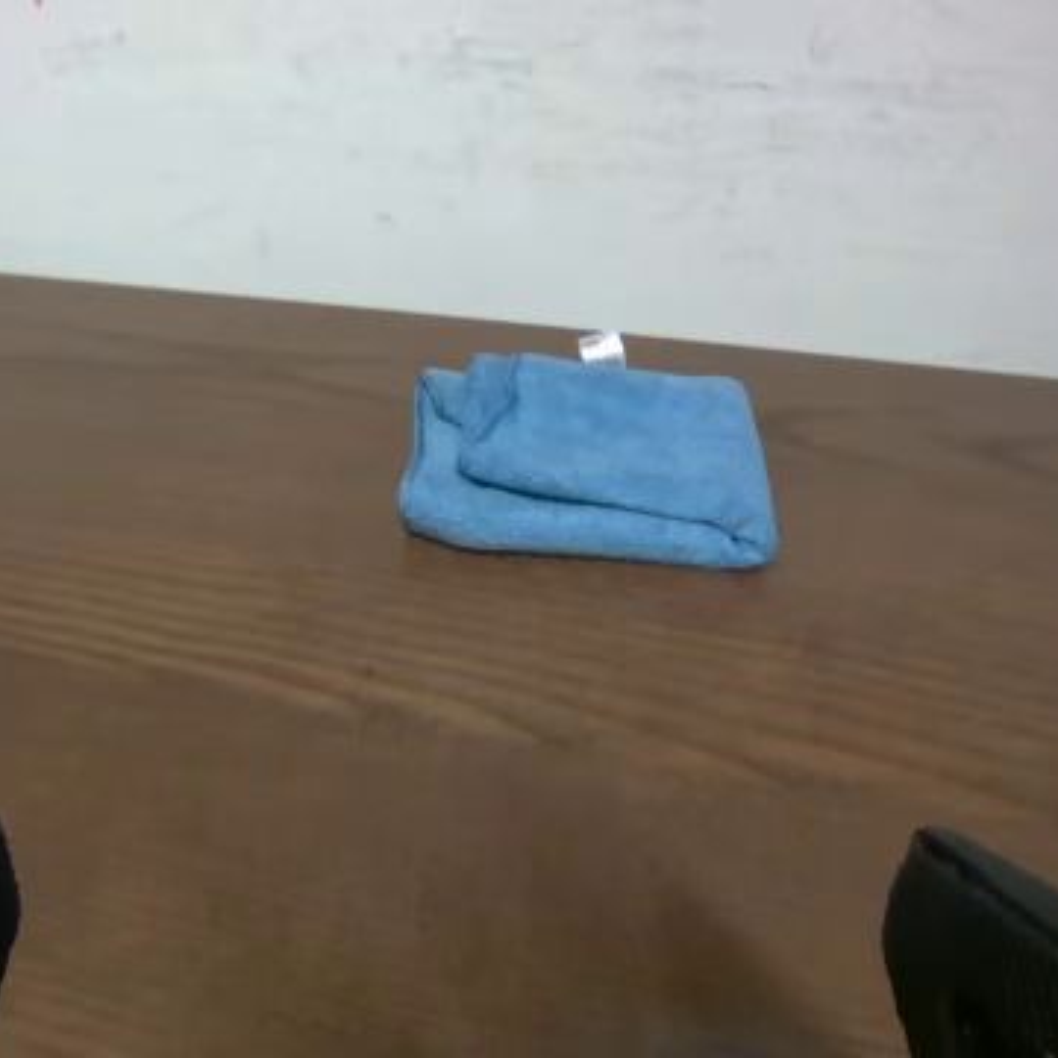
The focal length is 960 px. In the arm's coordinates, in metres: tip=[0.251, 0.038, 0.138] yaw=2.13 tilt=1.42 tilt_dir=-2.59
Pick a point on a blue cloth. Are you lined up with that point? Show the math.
Blue cloth: pixel (577, 459)
Where the gripper would land if lowered straight down: below the picture
Gap right in the picture ≈ 0.061 m
Gap up in the picture ≈ 0.301 m
Picture right, in the arm's axes = (cos(yaw), sin(yaw)) = (cos(2.13), sin(2.13)) = (-0.531, 0.848)
Picture up, in the arm's axes = (-sin(yaw), cos(yaw)) = (-0.848, -0.531)
Move = gap right × picture right + gap up × picture up = 0.061 × (-0.531, 0.848) + 0.301 × (-0.848, -0.531) = (-0.288, -0.108) m
Target = tip + move = (0.251, 0.038) + (-0.288, -0.108) = (-0.037, -0.070) m
Length of the move = √((-0.288)² + (-0.108)²) = 0.308 m
Lined up (within 0.02 m)? 0.308 ≥ 0.02, so no
